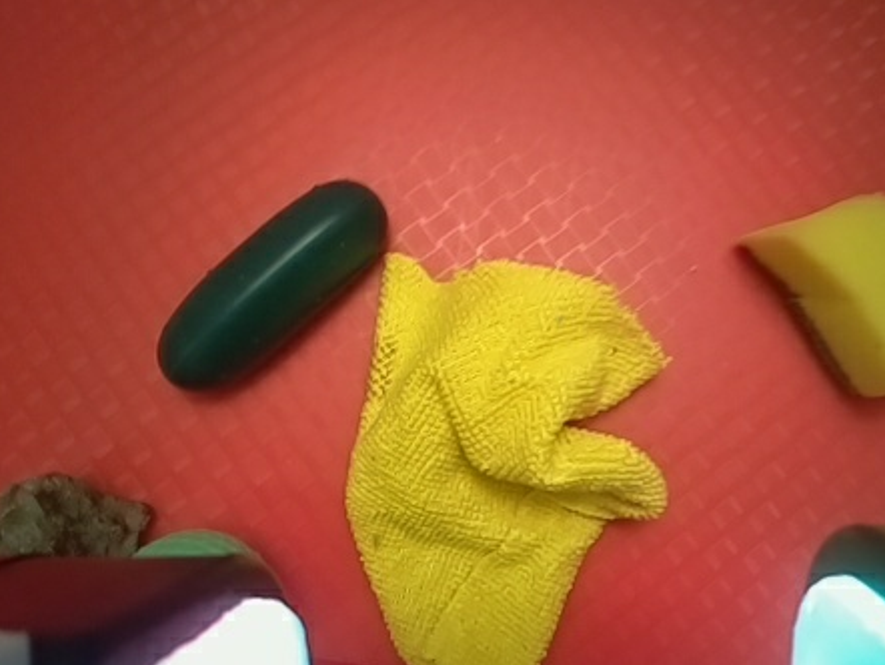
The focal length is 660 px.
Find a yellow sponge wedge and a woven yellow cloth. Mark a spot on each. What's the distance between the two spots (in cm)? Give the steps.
Yellow sponge wedge: at (863, 269), depth ≈ 16.7 cm
Woven yellow cloth: at (481, 497), depth ≈ 17.0 cm
Gap across the image ≈ 11.5 cm
Depth gap = 17.0 - 16.7 = 0.3 cm
Straight-line distance = sqrt(gap across the image^2 + depth gap^2) = sqrt(11.5^2 + 0.3^2) = 11.5 cm
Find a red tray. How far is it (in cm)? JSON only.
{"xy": [601, 73], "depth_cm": 19.9}
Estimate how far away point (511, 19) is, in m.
0.198
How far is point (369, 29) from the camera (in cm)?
19.4
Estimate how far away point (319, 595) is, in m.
0.181
